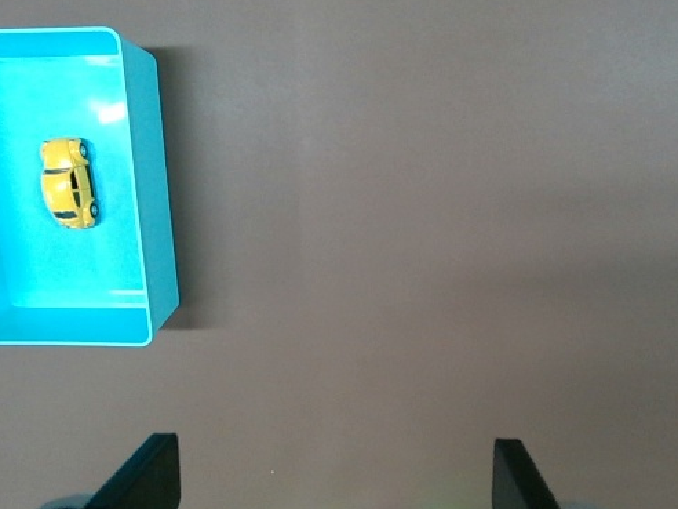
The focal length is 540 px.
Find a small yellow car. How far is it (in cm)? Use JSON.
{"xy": [68, 188], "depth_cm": 59.8}
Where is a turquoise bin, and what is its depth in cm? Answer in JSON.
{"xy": [15, 277], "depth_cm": 66.8}
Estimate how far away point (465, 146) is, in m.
0.604
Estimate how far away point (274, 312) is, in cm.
66.3
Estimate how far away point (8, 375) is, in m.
0.698
